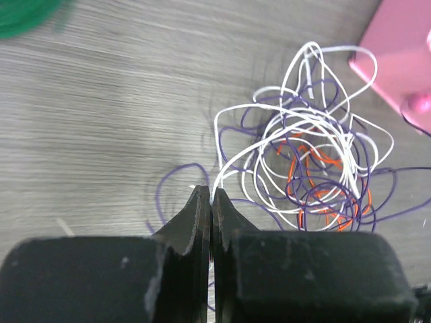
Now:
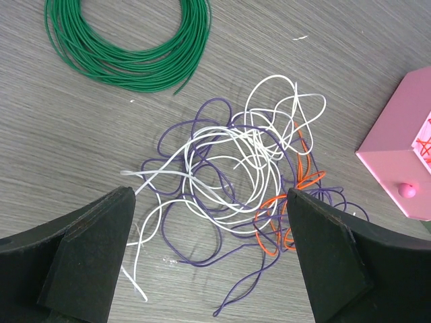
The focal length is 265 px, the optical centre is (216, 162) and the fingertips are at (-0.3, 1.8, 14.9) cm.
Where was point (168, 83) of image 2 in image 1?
[26, 21]
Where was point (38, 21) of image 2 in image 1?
out of view
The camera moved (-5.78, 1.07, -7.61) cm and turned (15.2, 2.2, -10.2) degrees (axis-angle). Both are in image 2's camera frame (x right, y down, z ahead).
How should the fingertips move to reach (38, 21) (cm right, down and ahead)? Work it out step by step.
Same point in image 1: out of view, so can't triangulate
Depth ~ 21.5 cm
Right of the camera ~ -14.6 cm
Down from the camera ~ -11.6 cm
Offset = (right, down, depth) - fingertips = (-14.6, -11.6, 21.5) - (-0.3, 1.8, 14.9) = (-14.3, -13.4, 6.6) cm
Between the fingers? no
